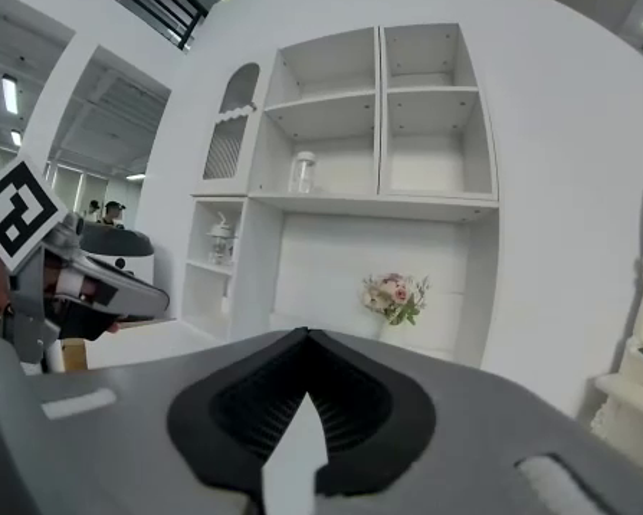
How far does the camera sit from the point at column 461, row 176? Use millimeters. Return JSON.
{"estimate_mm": 616}
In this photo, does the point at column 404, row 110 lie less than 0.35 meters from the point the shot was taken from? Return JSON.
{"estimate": false}
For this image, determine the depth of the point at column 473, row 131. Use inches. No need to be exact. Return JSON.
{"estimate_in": 19}
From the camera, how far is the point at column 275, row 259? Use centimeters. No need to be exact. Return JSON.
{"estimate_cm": 84}
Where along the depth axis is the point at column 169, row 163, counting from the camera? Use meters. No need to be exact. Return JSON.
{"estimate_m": 1.19}
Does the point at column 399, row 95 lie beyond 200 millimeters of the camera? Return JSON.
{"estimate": true}
